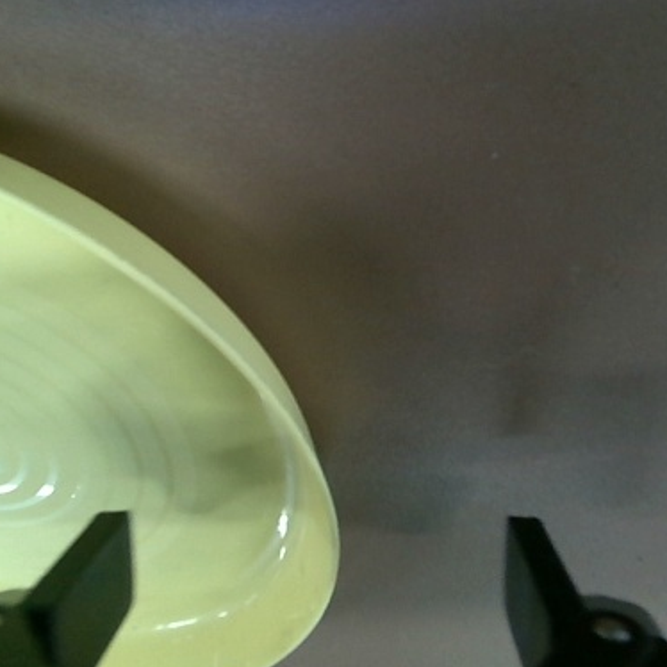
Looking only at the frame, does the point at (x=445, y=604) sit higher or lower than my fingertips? lower
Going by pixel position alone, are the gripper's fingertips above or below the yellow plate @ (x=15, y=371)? below
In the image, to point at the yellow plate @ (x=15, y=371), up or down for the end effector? up
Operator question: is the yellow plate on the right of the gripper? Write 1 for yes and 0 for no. 0
